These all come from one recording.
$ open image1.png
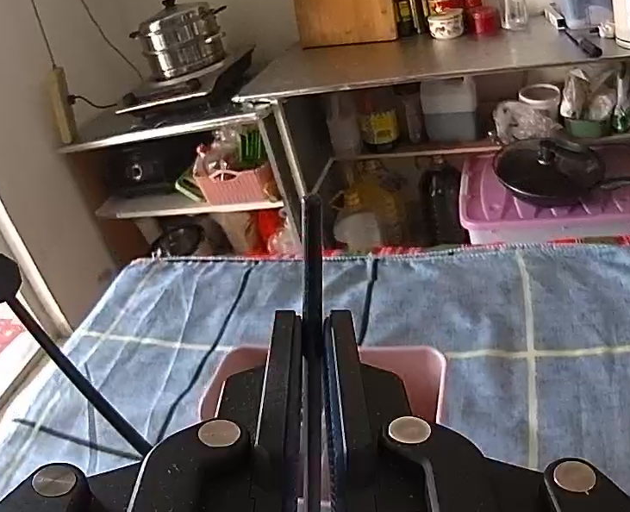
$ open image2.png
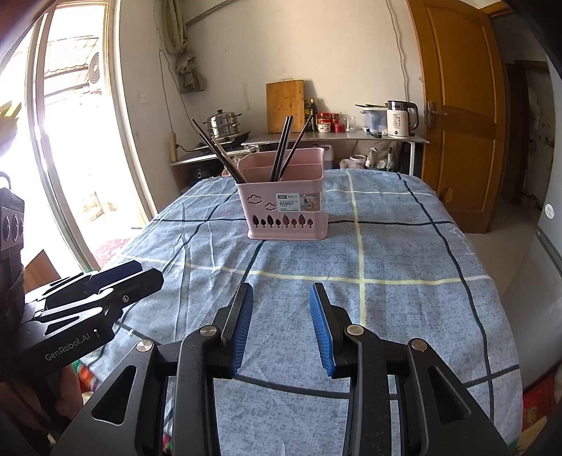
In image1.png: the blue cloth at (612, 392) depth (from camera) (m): 0.39
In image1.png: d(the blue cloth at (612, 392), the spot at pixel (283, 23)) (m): 1.52
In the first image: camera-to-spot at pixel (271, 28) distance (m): 1.61
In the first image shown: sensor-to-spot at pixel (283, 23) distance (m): 1.59
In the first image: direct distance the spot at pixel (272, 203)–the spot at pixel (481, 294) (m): 0.97
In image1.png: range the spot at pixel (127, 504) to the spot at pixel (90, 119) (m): 1.75
